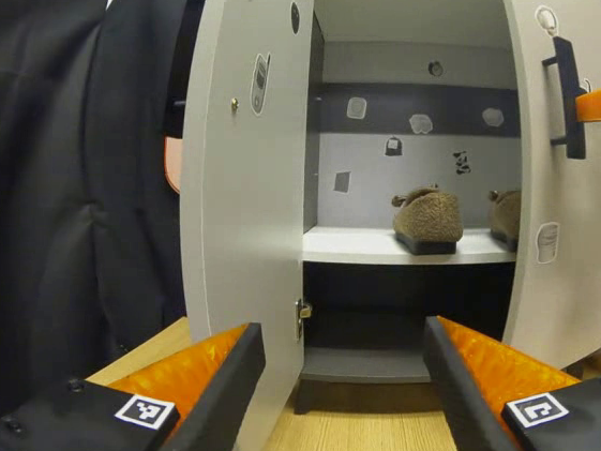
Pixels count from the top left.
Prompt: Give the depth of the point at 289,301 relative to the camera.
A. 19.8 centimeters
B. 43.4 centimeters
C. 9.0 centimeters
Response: B

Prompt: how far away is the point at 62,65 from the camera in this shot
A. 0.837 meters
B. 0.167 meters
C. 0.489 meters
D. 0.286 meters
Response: A

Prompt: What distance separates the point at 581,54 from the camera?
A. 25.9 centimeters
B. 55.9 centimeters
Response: A

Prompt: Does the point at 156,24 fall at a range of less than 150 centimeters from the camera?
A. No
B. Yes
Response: B

